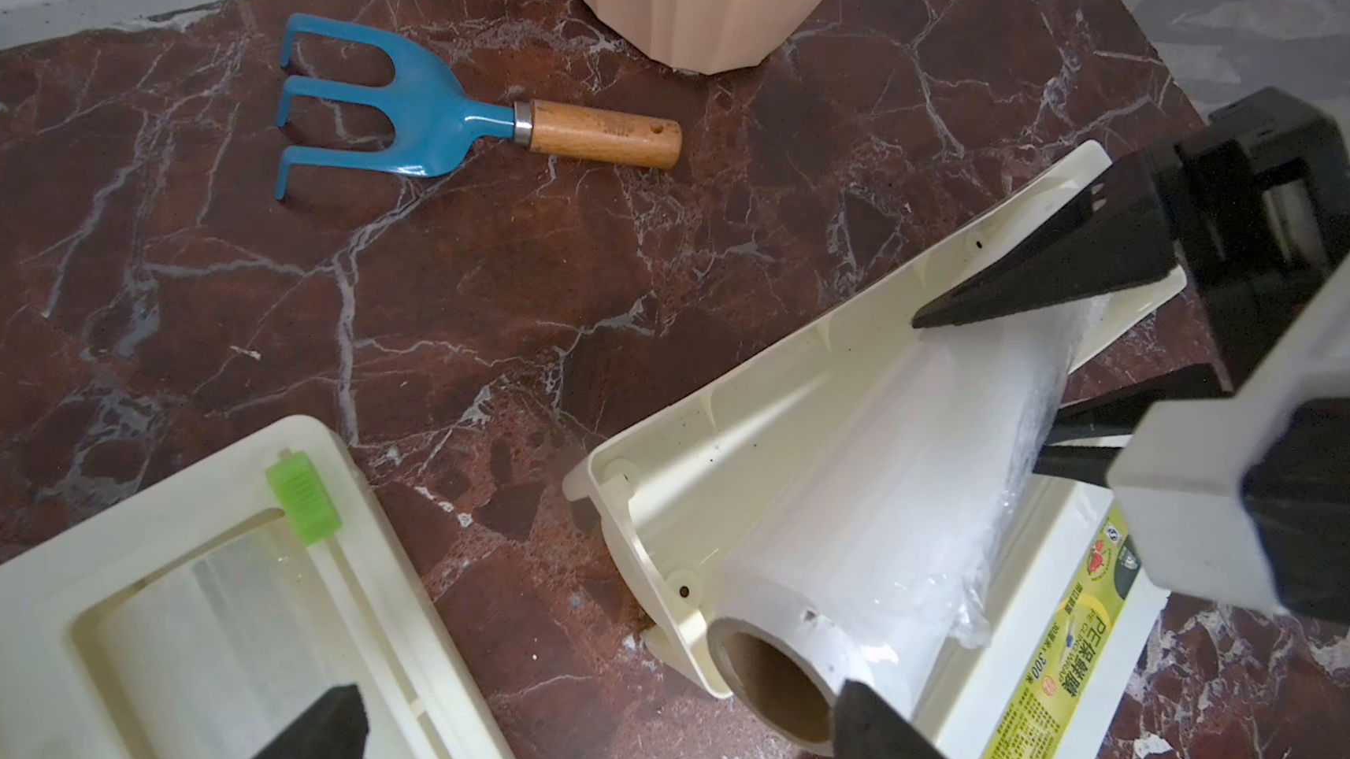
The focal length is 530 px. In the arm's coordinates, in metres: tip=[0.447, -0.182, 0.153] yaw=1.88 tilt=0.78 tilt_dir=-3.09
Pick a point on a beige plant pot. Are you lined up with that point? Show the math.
Beige plant pot: pixel (706, 3)
Spot straight below the gripper: (516, 633)
Gap right in the picture: about 0.075 m
Gap up in the picture: about 0.277 m
Picture right, in the arm's axes = (cos(yaw), sin(yaw)) = (cos(1.88), sin(1.88)) = (-0.304, 0.953)
Picture up, in the arm's axes = (-sin(yaw), cos(yaw)) = (-0.953, -0.304)
Move = gap right * picture right + gap up * picture up = 0.075 * (-0.304, 0.953) + 0.277 * (-0.953, -0.304) = (-0.287, -0.013) m
Target = tip + move = (0.447, -0.182) + (-0.287, -0.013) = (0.160, -0.195) m
Distance to move = sqrt((-0.287)^2 + (-0.013)^2) = 0.287 m
Lined up (within 0.02 m)? 0.287 >= 0.02, so no
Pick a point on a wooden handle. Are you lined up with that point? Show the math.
Wooden handle: pixel (569, 131)
Spot straight below the gripper: (516, 633)
Gap right in the picture: about 0.013 m
Gap up in the picture: about 0.219 m
Picture right, in the arm's axes = (cos(yaw), sin(yaw)) = (cos(1.88), sin(1.88)) = (-0.304, 0.953)
Picture up, in the arm's axes = (-sin(yaw), cos(yaw)) = (-0.953, -0.304)
Move = gap right * picture right + gap up * picture up = 0.013 * (-0.304, 0.953) + 0.219 * (-0.953, -0.304) = (-0.213, -0.054) m
Target = tip + move = (0.447, -0.182) + (-0.213, -0.054) = (0.234, -0.236) m
Distance to move = sqrt((-0.213)^2 + (-0.054)^2) = 0.220 m
Lined up (within 0.02 m)? 0.220 >= 0.02, so no
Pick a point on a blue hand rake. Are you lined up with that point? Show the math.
Blue hand rake: pixel (438, 121)
Spot straight below the gripper: (516, 633)
Gap right in the picture: about -0.048 m
Gap up in the picture: about 0.212 m
Picture right, in the arm's axes = (cos(yaw), sin(yaw)) = (cos(1.88), sin(1.88)) = (-0.304, 0.953)
Picture up, in the arm's axes = (-sin(yaw), cos(yaw)) = (-0.953, -0.304)
Move = gap right * picture right + gap up * picture up = -0.048 * (-0.304, 0.953) + 0.212 * (-0.953, -0.304) = (-0.187, -0.110) m
Target = tip + move = (0.447, -0.182) + (-0.187, -0.110) = (0.260, -0.292) m
Distance to move = sqrt((-0.187)^2 + (-0.110)^2) = 0.217 m
Lined up (within 0.02 m)? 0.217 >= 0.02, so no
